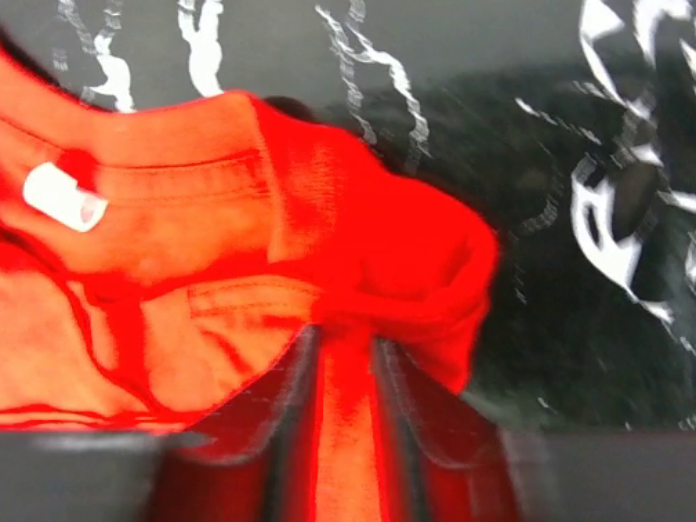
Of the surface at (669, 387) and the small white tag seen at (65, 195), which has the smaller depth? The surface at (669, 387) is in front.
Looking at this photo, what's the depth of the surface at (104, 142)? I'd say 163 mm.
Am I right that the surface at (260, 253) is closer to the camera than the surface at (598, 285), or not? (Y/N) N
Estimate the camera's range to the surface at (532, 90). Close to 127 mm.
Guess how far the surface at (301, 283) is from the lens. 142 mm.
